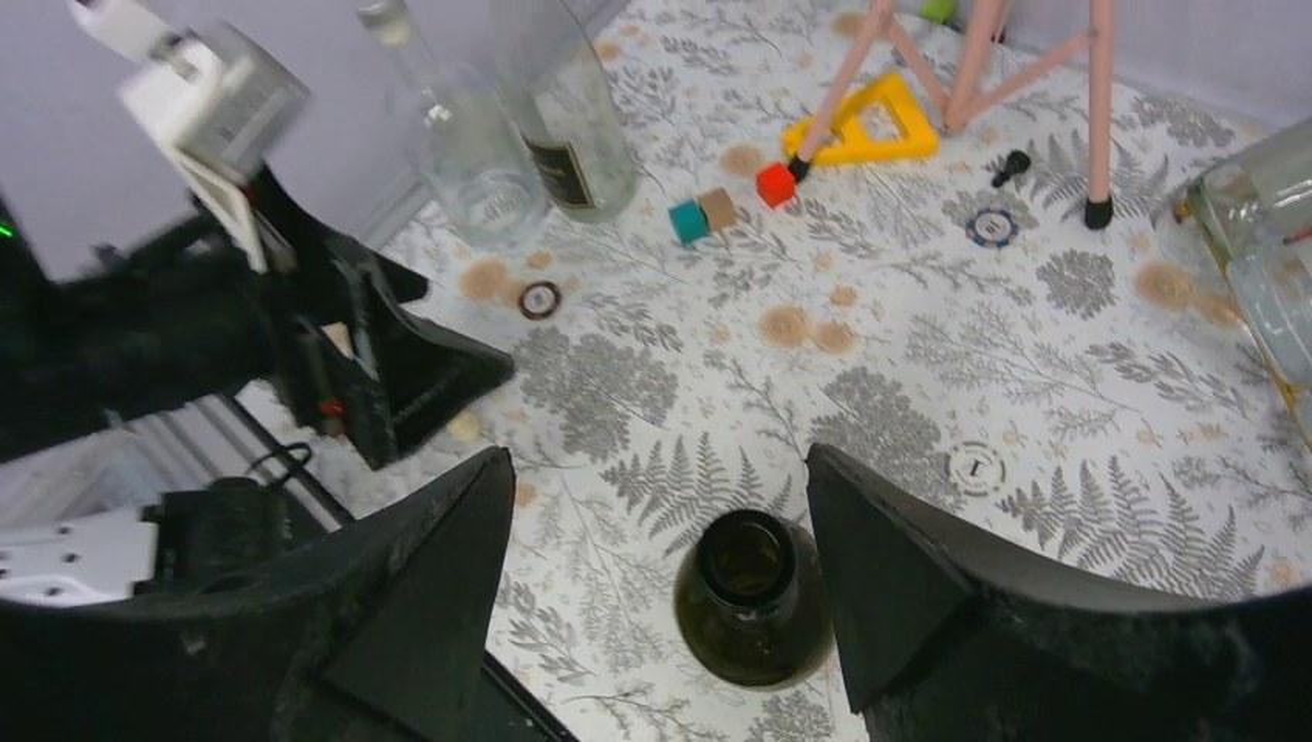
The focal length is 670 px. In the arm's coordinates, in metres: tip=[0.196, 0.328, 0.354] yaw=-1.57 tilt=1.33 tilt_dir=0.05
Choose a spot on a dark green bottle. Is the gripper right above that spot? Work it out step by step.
Dark green bottle: at (744, 653)
Where the gripper would land: (757, 625)
Gap right in the picture ≈ 0.005 m
Gap up in the picture ≈ -0.030 m
Picture right, in the arm's axes = (cos(yaw), sin(yaw)) = (cos(-1.57), sin(-1.57)) = (0.001, -1.000)
Picture up, in the arm's axes = (-sin(yaw), cos(yaw)) = (1.000, 0.001)
Move = gap right × picture right + gap up × picture up = 0.005 × (0.001, -1.000) + (-0.030) × (1.000, 0.001) = (-0.030, -0.005) m
Target = tip + move = (0.196, 0.328) + (-0.030, -0.005) = (0.166, 0.323) m
Length of the move = √((-0.030)² + (-0.005)²) = 0.030 m
Lined up (within 0.02 m)? 0.030 ≥ 0.02, so no
